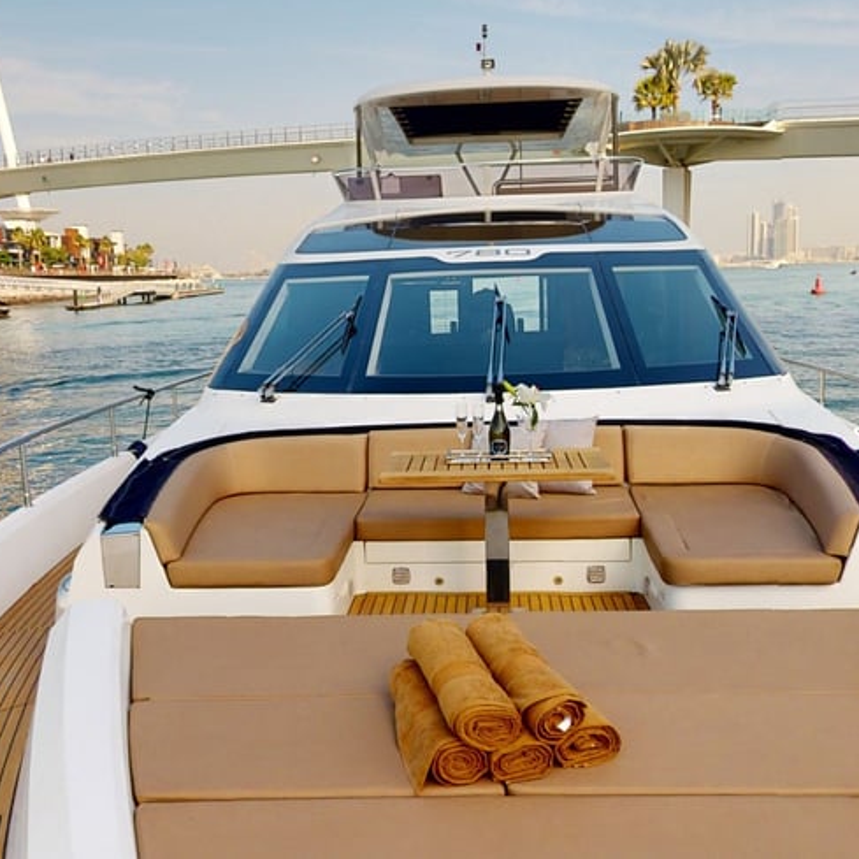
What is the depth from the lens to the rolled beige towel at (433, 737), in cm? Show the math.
Edges: (394, 667), (481, 781)
Physical span across the view ≈ 31.2 cm
Span in pixels = √((481 − 394)² + (781 − 667)²) = 143 px
Focal length ≈ 900 px
Distance from the camera = focal length × physical span ÷ span in pixels = 900 × 31.2 ÷ 143 = 196.4 cm
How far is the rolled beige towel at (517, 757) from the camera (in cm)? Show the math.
Edges: (488, 758), (554, 757)
Physical span across the view ≈ 14.3 cm
Span in pixels = √((554 − 488)² + (758 − 757)²) = 66 px
Distance from the camera = focal length × physical span ÷ span in pixels = 900 × 14.3 ÷ 66 = 195.0 cm
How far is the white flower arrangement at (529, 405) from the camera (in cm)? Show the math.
Edges: (528, 383), (528, 428)
Physical span across the view ≈ 19.3 cm
Span in pixels = 428 − 383 = 45 px
Distance from the camera = focal length × physical span ÷ span in pixels = 900 × 19.3 ÷ 45 = 386.0 cm
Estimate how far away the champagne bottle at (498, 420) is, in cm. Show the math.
Edges: (499, 384), (499, 457)
Physical span across the view ≈ 29.7 cm
Span in pixels = 457 − 384 = 73 px
Distance from the camera = focal length × physical span ÷ span in pixels = 900 × 29.7 ÷ 73 = 366.2 cm
